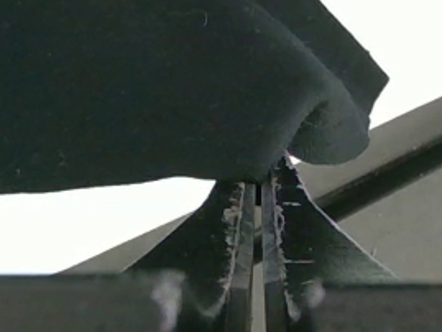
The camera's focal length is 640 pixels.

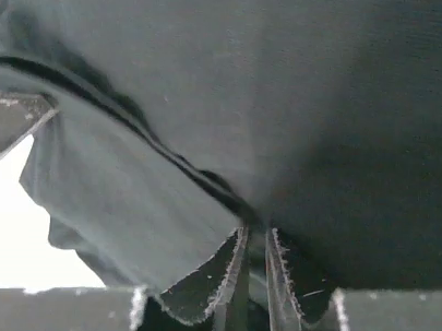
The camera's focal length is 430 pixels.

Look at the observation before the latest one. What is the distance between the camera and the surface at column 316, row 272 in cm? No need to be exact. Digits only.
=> 8
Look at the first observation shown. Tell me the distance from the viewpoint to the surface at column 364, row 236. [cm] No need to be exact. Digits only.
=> 32
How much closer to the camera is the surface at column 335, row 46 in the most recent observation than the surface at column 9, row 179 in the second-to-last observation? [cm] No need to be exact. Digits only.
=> 15
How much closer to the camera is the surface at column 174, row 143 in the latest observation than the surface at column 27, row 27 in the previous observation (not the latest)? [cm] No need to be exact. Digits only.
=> 7
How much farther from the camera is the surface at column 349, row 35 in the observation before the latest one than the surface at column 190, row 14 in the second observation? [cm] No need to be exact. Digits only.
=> 15
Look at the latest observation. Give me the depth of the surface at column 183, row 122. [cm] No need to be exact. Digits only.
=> 17
